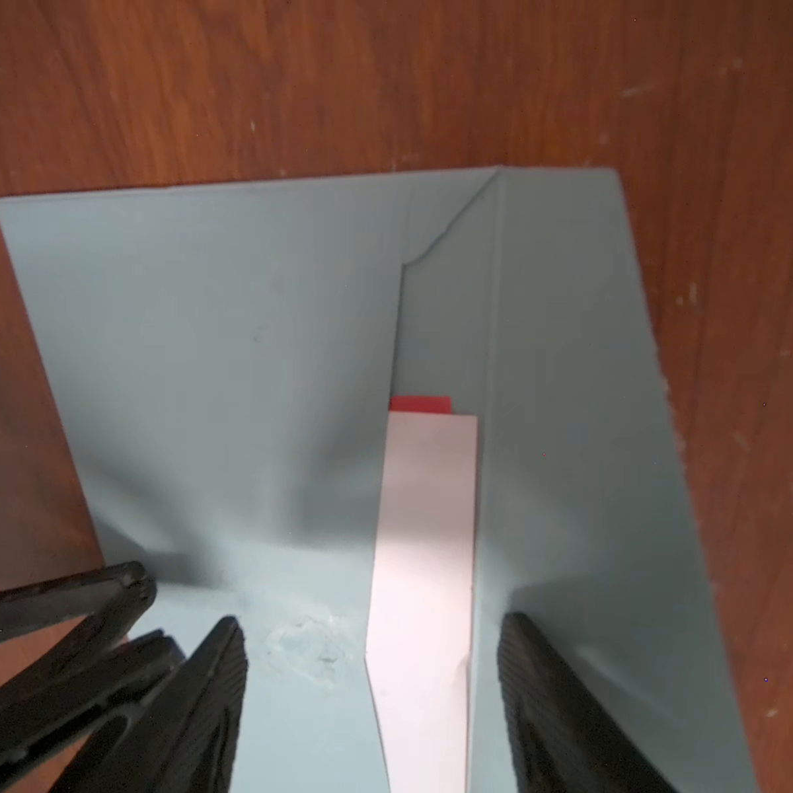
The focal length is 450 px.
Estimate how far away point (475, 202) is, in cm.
7.7
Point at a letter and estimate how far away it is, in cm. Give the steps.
Position in the image: (426, 549)
Edges: (370, 599), (471, 603)
Span in the image = √((471 - 370)² + (603 - 599)²) = 101 px
Real span ≈ 2.5 cm
Depth = focal length × real span / span in the image = 450 × 2.5 / 101 = 11.1 cm
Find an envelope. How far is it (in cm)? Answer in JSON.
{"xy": [210, 344], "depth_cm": 10.0}
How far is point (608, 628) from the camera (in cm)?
9.5
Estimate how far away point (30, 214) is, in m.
0.10
